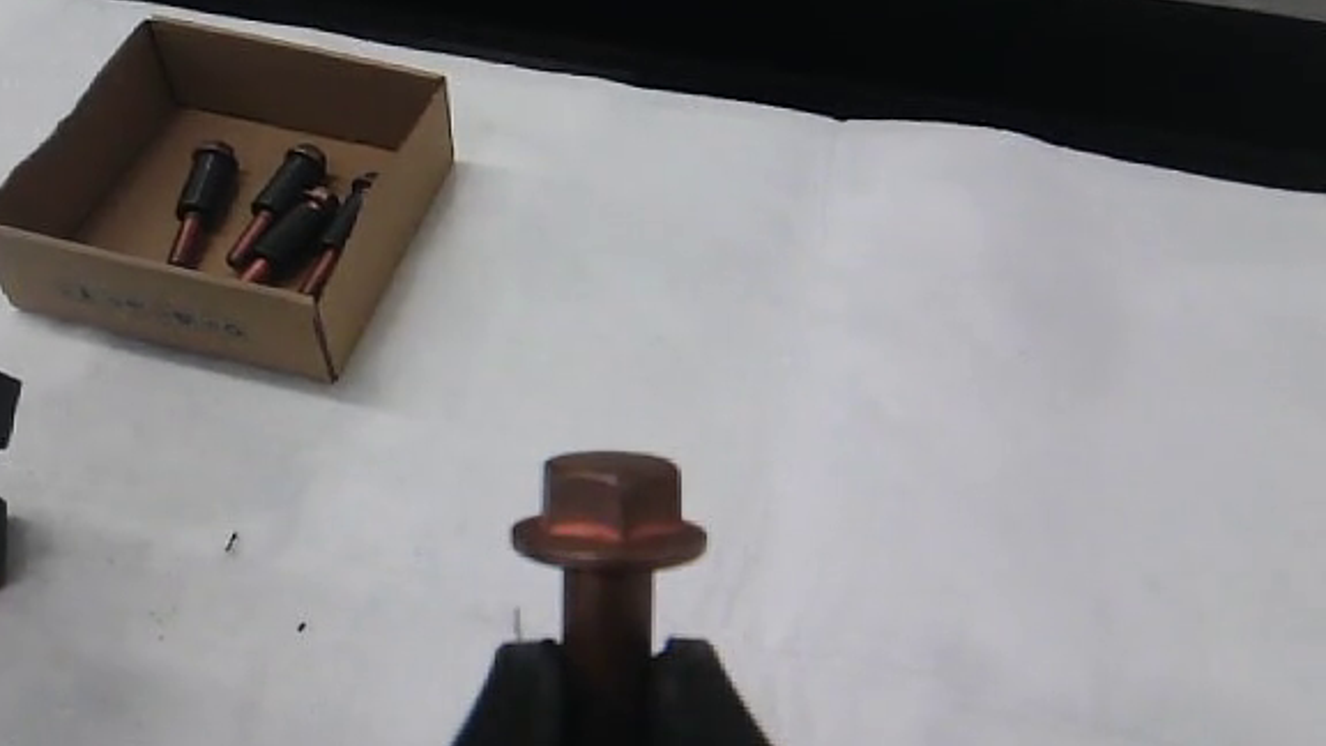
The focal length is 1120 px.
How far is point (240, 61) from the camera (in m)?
0.549
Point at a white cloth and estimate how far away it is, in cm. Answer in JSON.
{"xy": [958, 450], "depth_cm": 46.1}
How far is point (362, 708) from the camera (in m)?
0.388
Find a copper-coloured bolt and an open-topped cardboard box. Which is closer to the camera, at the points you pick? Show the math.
Copper-coloured bolt: at (611, 514), depth ≈ 10.1 cm
Open-topped cardboard box: at (155, 295), depth ≈ 45.1 cm
Comparison: 10.1 < 45.1
Closer to the camera: copper-coloured bolt
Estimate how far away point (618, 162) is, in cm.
55.6
